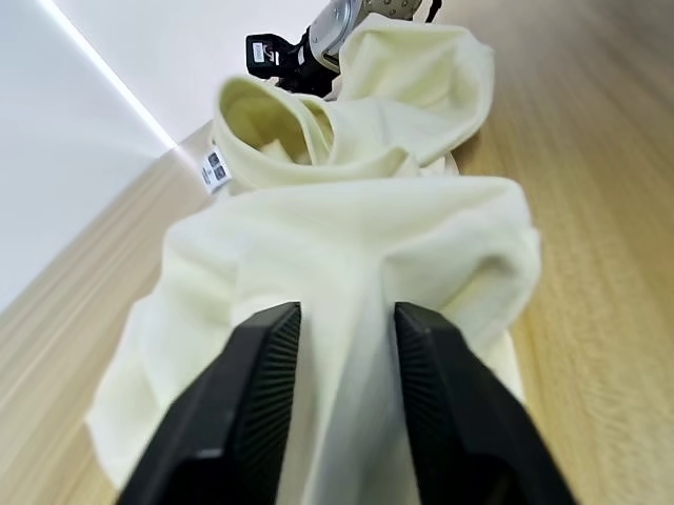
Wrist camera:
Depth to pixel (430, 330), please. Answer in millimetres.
Close to 74 mm.
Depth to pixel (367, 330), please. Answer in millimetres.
Close to 92 mm.
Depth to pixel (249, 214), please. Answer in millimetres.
Close to 139 mm.
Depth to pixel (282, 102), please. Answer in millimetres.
Close to 166 mm.
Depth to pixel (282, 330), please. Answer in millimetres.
Close to 78 mm.
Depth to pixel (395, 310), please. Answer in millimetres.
Close to 94 mm.
